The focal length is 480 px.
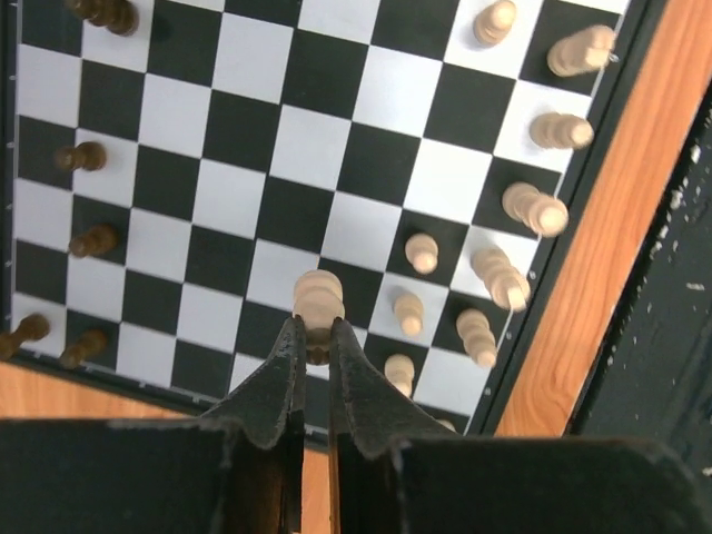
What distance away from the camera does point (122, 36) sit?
0.768 feet

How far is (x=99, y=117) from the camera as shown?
0.805 ft

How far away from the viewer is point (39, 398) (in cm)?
32.3

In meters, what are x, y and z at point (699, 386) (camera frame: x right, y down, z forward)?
(0.197, 0.069, 0.288)

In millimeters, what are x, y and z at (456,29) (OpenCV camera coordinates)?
(46, -109, 225)

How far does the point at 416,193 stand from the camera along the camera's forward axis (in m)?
0.246

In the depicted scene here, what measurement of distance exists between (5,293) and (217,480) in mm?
323

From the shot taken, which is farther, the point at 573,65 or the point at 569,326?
the point at 569,326

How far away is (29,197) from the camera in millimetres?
260

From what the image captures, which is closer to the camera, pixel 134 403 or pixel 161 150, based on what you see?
pixel 161 150

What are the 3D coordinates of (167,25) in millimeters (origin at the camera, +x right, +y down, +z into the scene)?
(-93, -119, 231)

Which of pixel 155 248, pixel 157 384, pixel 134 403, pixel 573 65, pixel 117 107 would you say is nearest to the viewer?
pixel 573 65

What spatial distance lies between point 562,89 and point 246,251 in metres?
0.175

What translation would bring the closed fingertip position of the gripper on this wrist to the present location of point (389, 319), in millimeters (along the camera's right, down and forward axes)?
(29, 10, 118)

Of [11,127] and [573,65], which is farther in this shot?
[11,127]

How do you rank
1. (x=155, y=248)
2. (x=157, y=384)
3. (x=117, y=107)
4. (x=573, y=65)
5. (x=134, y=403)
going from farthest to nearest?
(x=134, y=403) → (x=157, y=384) → (x=155, y=248) → (x=117, y=107) → (x=573, y=65)

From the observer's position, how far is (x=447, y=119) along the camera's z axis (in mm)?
236

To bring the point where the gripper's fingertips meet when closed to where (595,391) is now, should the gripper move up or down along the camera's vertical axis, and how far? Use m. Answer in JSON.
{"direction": "down", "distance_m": 0.055}

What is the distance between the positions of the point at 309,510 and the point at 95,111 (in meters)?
0.287

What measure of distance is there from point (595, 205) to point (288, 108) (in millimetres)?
169

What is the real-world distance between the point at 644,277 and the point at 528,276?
71 millimetres

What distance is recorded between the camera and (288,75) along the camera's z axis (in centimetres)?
23.4

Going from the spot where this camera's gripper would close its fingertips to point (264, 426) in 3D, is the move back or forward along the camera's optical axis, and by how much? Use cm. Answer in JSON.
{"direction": "back", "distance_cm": 7.9}

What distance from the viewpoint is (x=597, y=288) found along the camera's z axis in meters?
0.276

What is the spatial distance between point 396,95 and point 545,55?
2.73 inches

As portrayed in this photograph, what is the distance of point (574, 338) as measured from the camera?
28.5 centimetres

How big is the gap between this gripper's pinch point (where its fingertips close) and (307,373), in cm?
5.1
